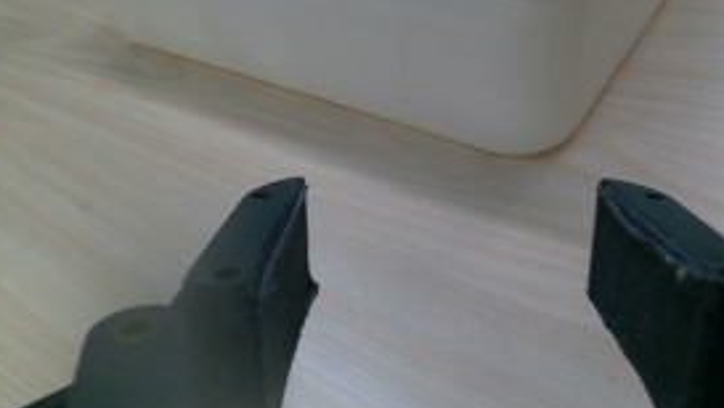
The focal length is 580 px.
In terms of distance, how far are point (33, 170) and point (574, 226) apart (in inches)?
9.71

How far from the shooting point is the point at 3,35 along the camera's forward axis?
0.416 meters

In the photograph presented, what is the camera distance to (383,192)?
0.718 feet

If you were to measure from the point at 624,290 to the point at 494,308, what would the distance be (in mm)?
87

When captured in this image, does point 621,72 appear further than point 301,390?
Yes

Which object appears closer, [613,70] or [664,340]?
[664,340]

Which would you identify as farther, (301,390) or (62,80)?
(62,80)

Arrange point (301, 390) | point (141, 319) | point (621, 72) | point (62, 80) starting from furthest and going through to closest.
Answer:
point (62, 80), point (621, 72), point (301, 390), point (141, 319)

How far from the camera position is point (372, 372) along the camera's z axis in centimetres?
16.7

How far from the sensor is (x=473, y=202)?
0.205 m

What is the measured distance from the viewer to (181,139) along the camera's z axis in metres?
0.274

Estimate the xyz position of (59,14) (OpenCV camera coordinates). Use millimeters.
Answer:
(-217, -137, 424)

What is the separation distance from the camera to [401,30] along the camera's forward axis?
0.638ft

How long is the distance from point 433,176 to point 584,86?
63mm

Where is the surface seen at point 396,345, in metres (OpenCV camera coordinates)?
(0.011, 0.042, 0.172)

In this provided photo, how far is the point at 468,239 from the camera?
0.193 meters

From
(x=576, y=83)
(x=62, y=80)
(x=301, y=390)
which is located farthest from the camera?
(x=62, y=80)

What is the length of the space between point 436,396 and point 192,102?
0.664 feet

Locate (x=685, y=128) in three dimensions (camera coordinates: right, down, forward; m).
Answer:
(0.123, -0.029, 0.210)

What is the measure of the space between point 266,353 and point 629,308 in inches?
2.14

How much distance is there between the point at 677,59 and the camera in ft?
0.784

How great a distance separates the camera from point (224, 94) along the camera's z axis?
0.294 m

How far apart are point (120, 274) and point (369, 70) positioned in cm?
12.0
